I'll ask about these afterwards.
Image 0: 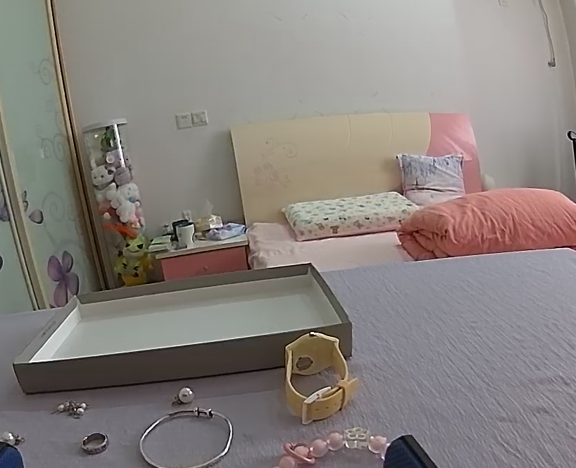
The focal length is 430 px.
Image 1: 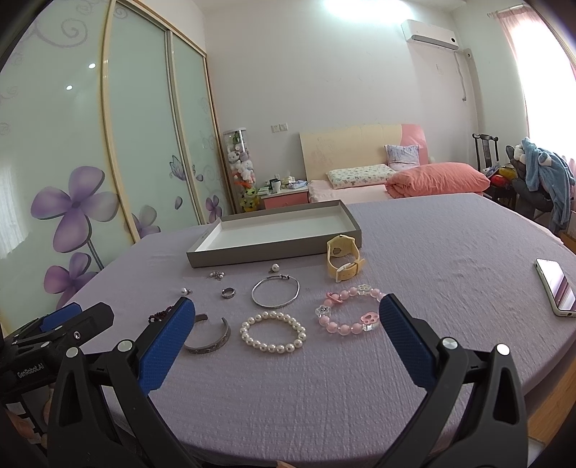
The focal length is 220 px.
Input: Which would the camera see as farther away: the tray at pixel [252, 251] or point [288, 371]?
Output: the tray at pixel [252, 251]
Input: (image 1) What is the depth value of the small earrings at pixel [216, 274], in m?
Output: 0.36 m
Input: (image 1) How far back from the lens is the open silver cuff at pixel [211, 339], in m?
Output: 0.23 m
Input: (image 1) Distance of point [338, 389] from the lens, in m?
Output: 0.15 m
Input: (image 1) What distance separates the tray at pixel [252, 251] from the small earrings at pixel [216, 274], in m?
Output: 0.07 m
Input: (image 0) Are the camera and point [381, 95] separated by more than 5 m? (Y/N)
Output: N
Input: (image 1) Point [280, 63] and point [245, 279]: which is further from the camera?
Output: point [280, 63]
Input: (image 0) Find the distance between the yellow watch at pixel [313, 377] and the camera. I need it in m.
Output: 0.36 m
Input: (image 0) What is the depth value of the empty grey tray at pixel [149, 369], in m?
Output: 0.36 m
